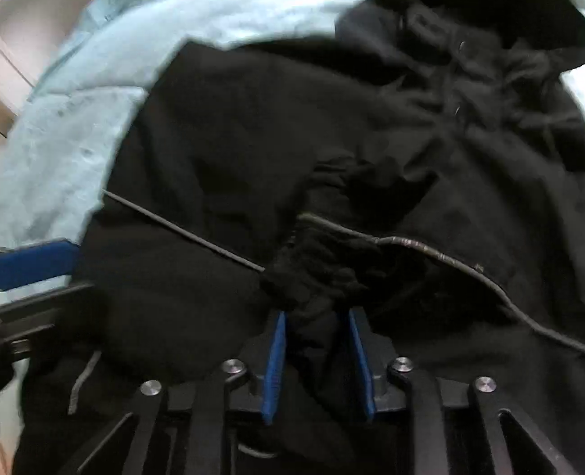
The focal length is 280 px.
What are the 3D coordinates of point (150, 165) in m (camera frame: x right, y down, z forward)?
(-0.101, -0.050, 0.173)

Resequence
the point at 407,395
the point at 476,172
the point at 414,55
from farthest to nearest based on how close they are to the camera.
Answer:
the point at 414,55 > the point at 476,172 > the point at 407,395

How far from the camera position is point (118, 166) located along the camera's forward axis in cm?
17.9

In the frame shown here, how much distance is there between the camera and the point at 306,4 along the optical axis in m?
0.25

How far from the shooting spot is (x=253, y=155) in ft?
0.54

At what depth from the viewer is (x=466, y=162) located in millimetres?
137

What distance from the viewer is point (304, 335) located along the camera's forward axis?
115mm

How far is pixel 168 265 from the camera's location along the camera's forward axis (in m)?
0.15

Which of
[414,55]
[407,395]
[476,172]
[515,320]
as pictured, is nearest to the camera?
[407,395]

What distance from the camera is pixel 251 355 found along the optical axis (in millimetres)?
86

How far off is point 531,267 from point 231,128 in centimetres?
20.5

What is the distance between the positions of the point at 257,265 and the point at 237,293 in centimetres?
1.9

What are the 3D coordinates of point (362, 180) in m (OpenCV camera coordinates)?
(0.032, -0.027, 0.124)

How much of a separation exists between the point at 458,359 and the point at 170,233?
0.17 meters

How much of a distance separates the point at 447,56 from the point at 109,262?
29.1 cm

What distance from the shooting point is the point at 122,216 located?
0.553 feet

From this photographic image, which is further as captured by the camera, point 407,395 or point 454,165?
point 454,165

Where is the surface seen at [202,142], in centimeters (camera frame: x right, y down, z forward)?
(-6.2, -6.3, 17.2)

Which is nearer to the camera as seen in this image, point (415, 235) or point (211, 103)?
point (415, 235)

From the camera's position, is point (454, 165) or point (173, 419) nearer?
point (173, 419)

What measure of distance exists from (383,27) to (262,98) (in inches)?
5.02

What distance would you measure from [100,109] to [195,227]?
23.0 centimetres

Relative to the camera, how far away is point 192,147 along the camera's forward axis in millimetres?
173
